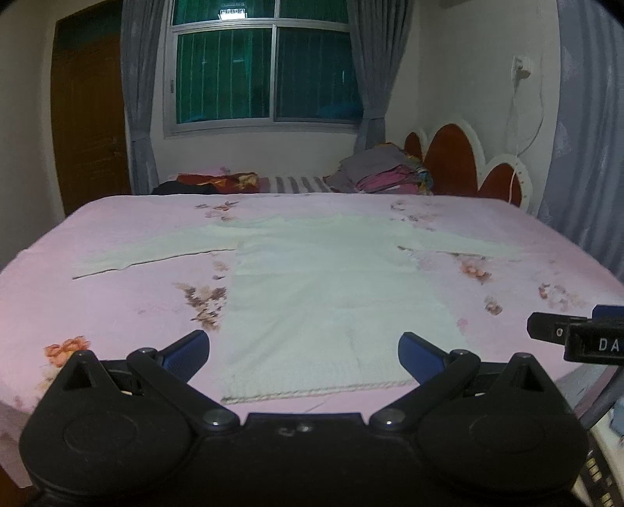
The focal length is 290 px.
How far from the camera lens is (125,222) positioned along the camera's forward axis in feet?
2.25

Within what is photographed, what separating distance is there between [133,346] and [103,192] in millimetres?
2287

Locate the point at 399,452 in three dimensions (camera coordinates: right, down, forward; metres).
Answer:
(0.019, 0.038, 0.048)

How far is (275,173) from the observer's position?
2.22 meters

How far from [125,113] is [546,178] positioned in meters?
2.73

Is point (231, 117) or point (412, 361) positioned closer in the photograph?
point (412, 361)

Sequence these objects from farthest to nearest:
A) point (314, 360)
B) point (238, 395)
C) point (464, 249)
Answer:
point (464, 249) → point (314, 360) → point (238, 395)

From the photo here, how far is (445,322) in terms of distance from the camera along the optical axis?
41.8 centimetres

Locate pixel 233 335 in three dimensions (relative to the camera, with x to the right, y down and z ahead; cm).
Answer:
(-10.2, 9.6, 38.3)

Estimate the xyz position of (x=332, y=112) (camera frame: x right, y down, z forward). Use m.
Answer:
(0.202, -1.235, 2.117)

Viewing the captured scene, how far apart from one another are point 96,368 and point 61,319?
17.97 inches

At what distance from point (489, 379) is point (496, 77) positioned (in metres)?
1.80

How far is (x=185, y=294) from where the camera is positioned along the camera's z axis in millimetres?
454

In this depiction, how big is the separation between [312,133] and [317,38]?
83.2 centimetres

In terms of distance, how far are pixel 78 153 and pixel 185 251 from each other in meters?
2.23

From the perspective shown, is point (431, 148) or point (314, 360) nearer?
point (314, 360)

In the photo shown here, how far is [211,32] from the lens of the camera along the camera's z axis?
1.62 meters

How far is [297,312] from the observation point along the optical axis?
431mm

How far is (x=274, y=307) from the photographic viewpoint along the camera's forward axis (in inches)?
17.26

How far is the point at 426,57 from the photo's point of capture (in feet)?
5.71

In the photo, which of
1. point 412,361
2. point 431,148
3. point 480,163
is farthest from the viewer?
point 431,148

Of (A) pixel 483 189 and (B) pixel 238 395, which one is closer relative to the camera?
(B) pixel 238 395

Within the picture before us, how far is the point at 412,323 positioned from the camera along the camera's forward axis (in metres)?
0.42
